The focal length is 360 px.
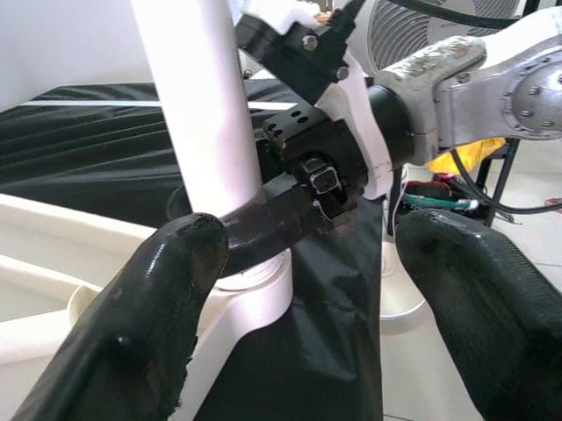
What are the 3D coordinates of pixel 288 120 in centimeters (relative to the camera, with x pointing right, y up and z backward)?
(0.2, 4.4, -17.5)

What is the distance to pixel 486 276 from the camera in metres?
0.066

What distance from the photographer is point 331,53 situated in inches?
5.68

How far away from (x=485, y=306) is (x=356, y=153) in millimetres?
115

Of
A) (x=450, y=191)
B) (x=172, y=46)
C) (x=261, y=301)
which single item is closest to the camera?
(x=172, y=46)

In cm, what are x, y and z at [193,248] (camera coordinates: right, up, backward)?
(-2.1, -0.9, -8.2)

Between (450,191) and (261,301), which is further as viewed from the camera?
(450,191)

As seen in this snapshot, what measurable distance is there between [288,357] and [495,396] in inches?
8.10

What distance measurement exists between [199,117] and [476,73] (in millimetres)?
136

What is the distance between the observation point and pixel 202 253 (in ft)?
0.285

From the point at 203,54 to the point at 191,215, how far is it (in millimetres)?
75

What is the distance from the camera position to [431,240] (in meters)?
0.088

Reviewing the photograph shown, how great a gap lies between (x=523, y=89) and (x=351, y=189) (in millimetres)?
97

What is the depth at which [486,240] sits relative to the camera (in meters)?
0.070

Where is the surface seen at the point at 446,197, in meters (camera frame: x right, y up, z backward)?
(0.433, 0.036, -0.952)

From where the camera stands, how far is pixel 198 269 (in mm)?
82

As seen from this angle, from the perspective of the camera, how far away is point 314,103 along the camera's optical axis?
0.155 metres

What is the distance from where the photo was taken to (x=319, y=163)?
0.164 metres

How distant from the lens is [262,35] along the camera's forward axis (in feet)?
0.466

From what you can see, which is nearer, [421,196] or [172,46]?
[172,46]

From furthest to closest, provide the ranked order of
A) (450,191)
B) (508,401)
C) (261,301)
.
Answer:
(450,191)
(261,301)
(508,401)

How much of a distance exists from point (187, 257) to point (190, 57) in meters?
0.094
